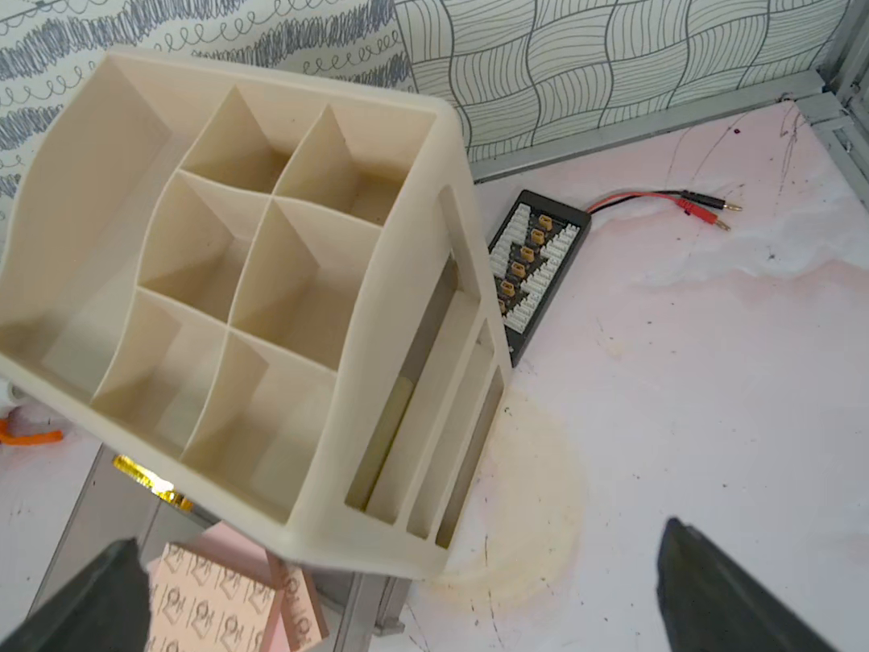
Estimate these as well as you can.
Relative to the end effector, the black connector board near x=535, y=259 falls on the right.
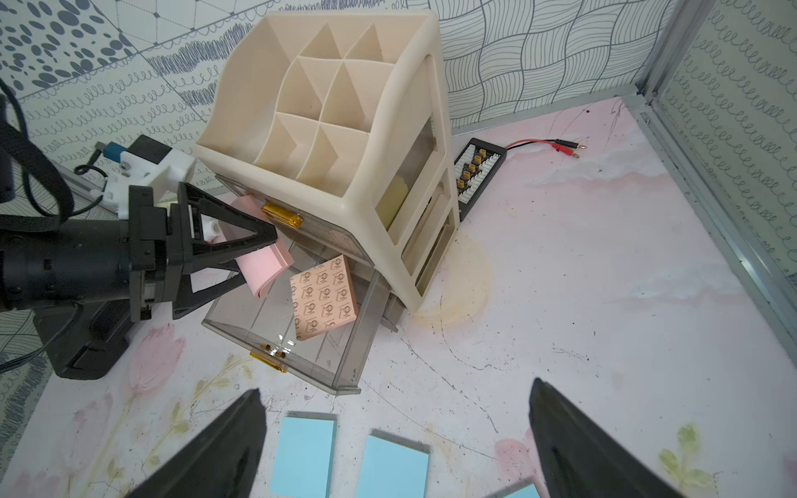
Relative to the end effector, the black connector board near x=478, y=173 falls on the right.
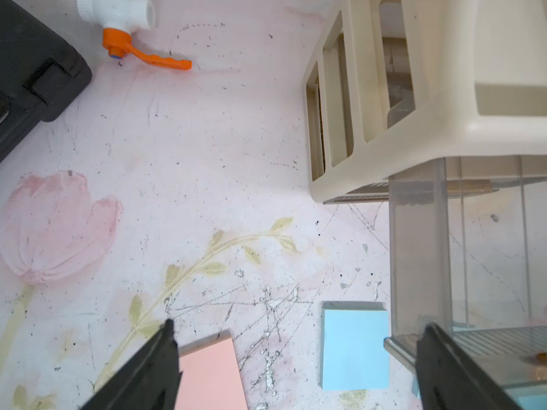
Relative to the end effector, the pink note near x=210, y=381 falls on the left.
